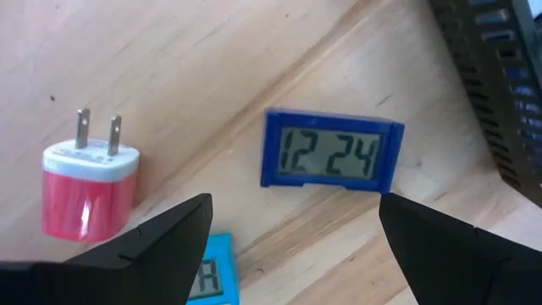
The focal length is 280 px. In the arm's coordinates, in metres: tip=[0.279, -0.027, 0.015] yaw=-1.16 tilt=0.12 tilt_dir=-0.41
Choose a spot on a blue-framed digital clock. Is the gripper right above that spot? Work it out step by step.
Blue-framed digital clock: at (326, 148)
Going straight down, the gripper lands at: (292, 186)
Gap right in the picture: about 0.016 m
Gap up in the picture: about 0.017 m
Picture right, in the arm's axes = (cos(yaw), sin(yaw)) = (cos(-1.16), sin(-1.16)) = (0.399, -0.917)
Picture up, in the arm's axes = (-sin(yaw), cos(yaw)) = (0.917, 0.399)
Move = gap right * picture right + gap up * picture up = 0.016 * (0.399, -0.917) + 0.017 * (0.917, 0.399) = (0.022, -0.008) m
New position = tip + move = (0.279, -0.027) + (0.022, -0.008) = (0.301, -0.035) m
Distance to move = sqrt(0.022^2 + (-0.008)^2) = 0.023 m
Lined up (within 0.02 m)? 0.023 >= 0.02, so no
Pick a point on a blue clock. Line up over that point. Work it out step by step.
Blue clock: at (215, 287)
Going straight down, the gripper lands at: (292, 186)
Gap right in the picture: about -0.038 m
Gap up in the picture: about -0.054 m
Picture right, in the arm's axes = (cos(yaw), sin(yaw)) = (cos(-1.16), sin(-1.16)) = (0.399, -0.917)
Picture up, in the arm's axes = (-sin(yaw), cos(yaw)) = (0.917, 0.399)
Move = gap right * picture right + gap up * picture up = -0.038 * (0.399, -0.917) + (-0.054) * (0.917, 0.399) = (-0.065, 0.013) m
New position = tip + move = (0.279, -0.027) + (-0.065, 0.013) = (0.214, -0.014) m
Distance to move = sqrt((-0.065)^2 + 0.013^2) = 0.066 m
Lined up to begin with (within 0.02 m)? 0.066 >= 0.02, so no
